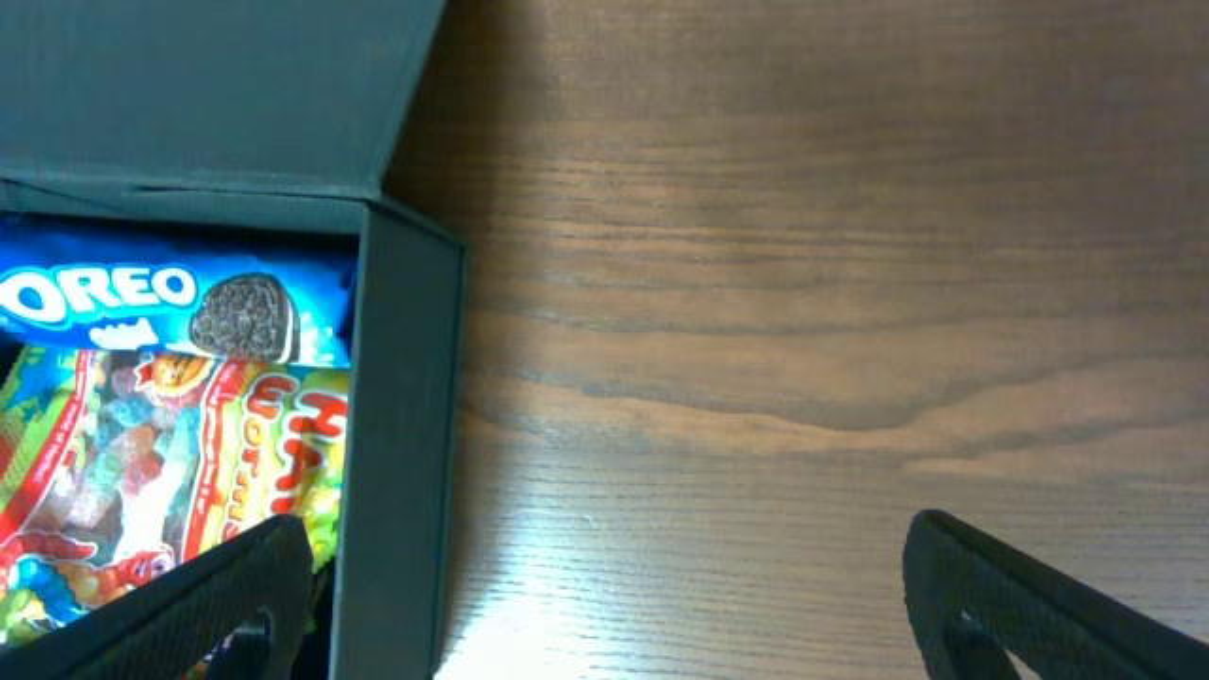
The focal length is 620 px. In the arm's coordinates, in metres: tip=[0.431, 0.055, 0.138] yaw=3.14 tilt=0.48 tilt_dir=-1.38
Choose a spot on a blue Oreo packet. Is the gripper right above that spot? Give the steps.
Blue Oreo packet: pixel (110, 286)
Where the gripper would land: (637, 440)
Gap right in the picture ~ -0.186 m
Gap up in the picture ~ 0.058 m
Picture right, in the arm's axes = (cos(yaw), sin(yaw)) = (cos(3.14), sin(3.14)) = (-1.000, 0.002)
Picture up, in the arm's axes = (-sin(yaw), cos(yaw)) = (-0.002, -1.000)
Move = gap right * picture right + gap up * picture up = -0.186 * (-1.000, 0.002) + 0.058 * (-0.002, -1.000) = (0.186, -0.058) m
Goal = tip + move = (0.431, 0.055) + (0.186, -0.058) = (0.617, -0.003) m
Length of the move = sqrt(0.186**2 + (-0.058)**2) = 0.195 m
Lined up (within 0.02 m)? 0.195 >= 0.02, so no
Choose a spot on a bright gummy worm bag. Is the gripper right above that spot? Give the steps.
Bright gummy worm bag: pixel (165, 446)
Where the gripper would land: (637, 440)
Gap right in the picture ~ -0.180 m
Gap up in the picture ~ -0.002 m
Picture right, in the arm's axes = (cos(yaw), sin(yaw)) = (cos(3.14), sin(3.14)) = (-1.000, 0.002)
Picture up, in the arm's axes = (-sin(yaw), cos(yaw)) = (-0.002, -1.000)
Move = gap right * picture right + gap up * picture up = -0.180 * (-1.000, 0.002) + (-0.002) * (-0.002, -1.000) = (0.180, 0.002) m
Goal = tip + move = (0.431, 0.055) + (0.180, 0.002) = (0.611, 0.057) m
Length of the move = sqrt(0.180**2 + 0.002**2) = 0.180 m
Lined up (within 0.02 m)? 0.180 >= 0.02, so no
